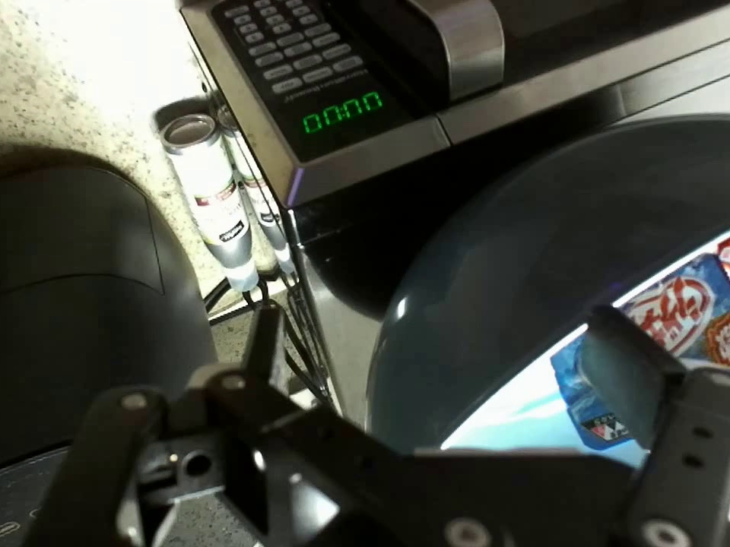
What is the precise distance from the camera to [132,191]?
502 millimetres

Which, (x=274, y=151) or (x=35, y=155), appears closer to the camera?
(x=274, y=151)

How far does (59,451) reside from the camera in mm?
305

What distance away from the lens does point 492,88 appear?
0.296m

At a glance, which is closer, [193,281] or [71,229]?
[71,229]

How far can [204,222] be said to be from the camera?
543 millimetres

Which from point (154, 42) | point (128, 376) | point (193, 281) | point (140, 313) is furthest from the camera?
point (193, 281)

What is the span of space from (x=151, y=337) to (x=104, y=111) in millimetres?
216

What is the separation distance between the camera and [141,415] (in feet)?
0.333

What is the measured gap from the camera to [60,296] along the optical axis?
14.97 inches

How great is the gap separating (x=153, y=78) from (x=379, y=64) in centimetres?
24.9

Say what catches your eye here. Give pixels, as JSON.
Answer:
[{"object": "blue packet", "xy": [671, 311]}]

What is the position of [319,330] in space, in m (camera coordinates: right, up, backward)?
(-0.028, -0.035, -0.336)

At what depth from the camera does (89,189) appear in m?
0.462

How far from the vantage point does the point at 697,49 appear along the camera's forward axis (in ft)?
1.021

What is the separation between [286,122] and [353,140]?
43 mm

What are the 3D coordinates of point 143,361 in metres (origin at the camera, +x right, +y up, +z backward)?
(-0.154, -0.061, -0.377)

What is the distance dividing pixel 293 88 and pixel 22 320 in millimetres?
239
